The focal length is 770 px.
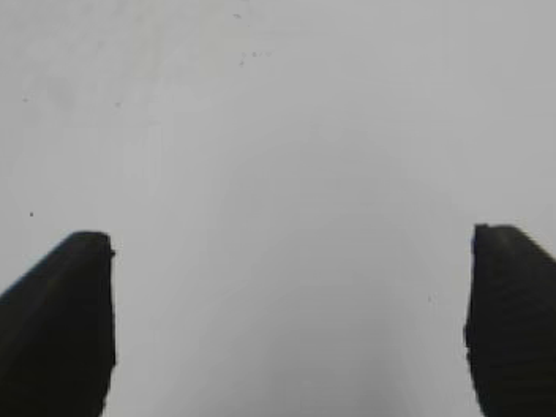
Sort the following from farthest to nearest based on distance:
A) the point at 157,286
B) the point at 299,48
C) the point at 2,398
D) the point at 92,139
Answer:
the point at 299,48 > the point at 92,139 > the point at 157,286 > the point at 2,398

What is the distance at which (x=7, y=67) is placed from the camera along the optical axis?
437mm

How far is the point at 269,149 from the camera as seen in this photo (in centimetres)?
42.1

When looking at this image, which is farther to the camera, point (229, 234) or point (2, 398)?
point (229, 234)

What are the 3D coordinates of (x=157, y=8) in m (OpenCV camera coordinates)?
(-0.074, -0.123, 0.469)

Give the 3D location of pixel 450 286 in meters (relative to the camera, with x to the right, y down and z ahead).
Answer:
(0.085, 0.038, 0.386)

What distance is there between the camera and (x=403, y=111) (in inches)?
17.36

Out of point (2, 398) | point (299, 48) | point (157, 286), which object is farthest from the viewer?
point (299, 48)

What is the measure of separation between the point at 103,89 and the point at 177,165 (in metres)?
0.07

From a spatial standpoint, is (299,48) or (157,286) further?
(299,48)

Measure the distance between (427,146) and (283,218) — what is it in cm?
9.5

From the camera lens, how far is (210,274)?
38.1 centimetres

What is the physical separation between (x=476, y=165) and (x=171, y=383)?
0.20 meters

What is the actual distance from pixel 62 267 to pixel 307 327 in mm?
273

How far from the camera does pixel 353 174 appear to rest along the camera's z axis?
41.6cm

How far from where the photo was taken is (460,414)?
0.35 meters

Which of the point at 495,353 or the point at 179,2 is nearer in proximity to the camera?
the point at 495,353

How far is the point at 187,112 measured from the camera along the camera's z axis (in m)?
0.43

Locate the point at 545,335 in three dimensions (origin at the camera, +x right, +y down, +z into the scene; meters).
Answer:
(0.031, 0.015, 0.092)

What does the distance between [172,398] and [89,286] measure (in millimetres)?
253

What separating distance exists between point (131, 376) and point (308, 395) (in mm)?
78

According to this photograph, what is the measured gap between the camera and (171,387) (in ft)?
1.16

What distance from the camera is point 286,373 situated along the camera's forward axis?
1.176 feet
